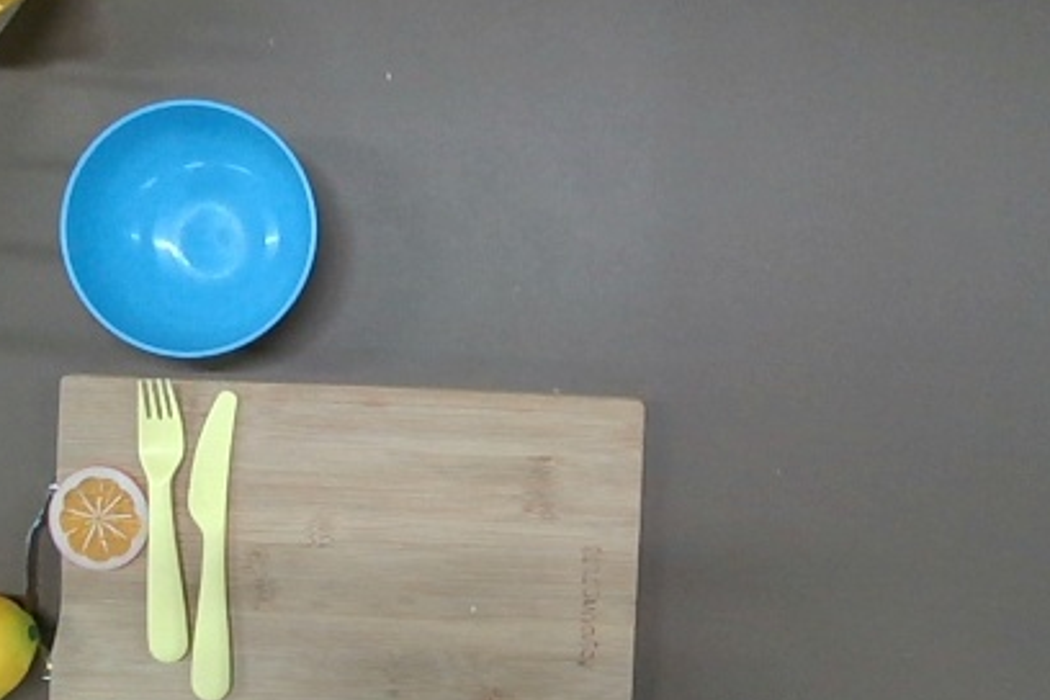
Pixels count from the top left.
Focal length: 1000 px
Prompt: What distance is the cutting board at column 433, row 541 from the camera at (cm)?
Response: 56.2 cm

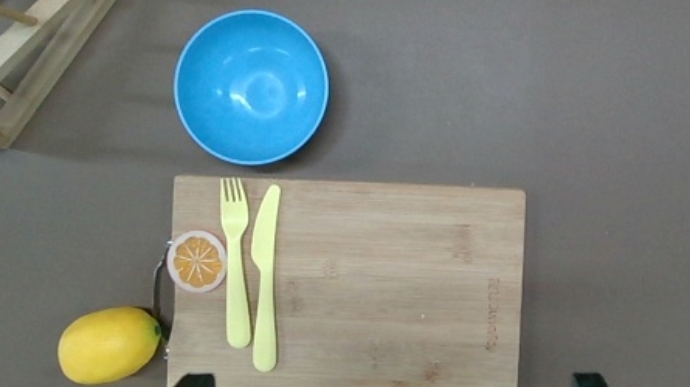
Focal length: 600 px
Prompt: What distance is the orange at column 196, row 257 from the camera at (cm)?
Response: 55.8 cm

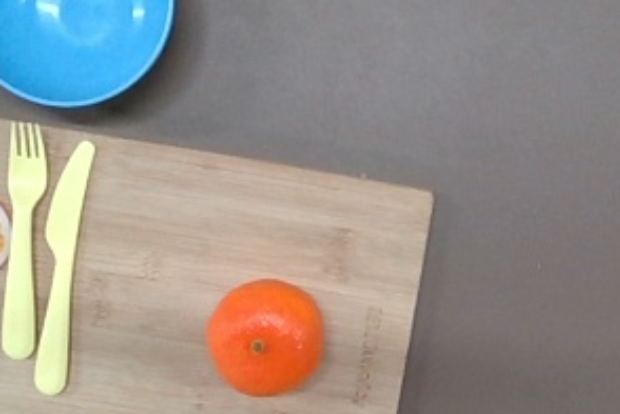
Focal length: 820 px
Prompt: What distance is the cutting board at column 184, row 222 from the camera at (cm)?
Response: 55.1 cm

